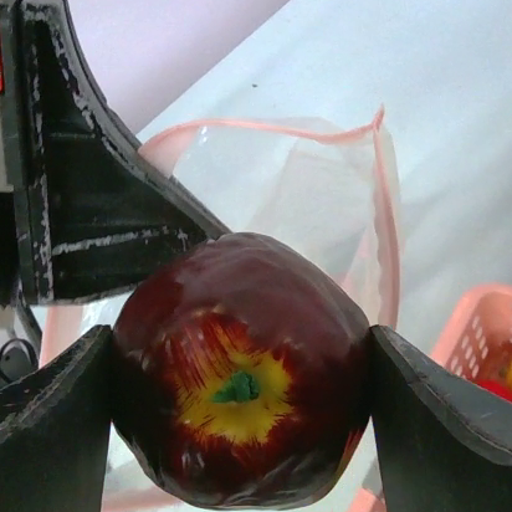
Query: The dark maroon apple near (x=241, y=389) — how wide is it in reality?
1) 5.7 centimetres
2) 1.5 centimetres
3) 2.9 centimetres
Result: 1)
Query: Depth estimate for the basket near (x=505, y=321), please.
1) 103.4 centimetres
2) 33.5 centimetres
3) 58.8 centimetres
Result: 2)
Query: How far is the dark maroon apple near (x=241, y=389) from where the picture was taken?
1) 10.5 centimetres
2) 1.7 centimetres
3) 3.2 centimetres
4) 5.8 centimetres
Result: 1)
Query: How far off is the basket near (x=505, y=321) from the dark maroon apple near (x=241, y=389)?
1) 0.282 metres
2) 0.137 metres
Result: 1)
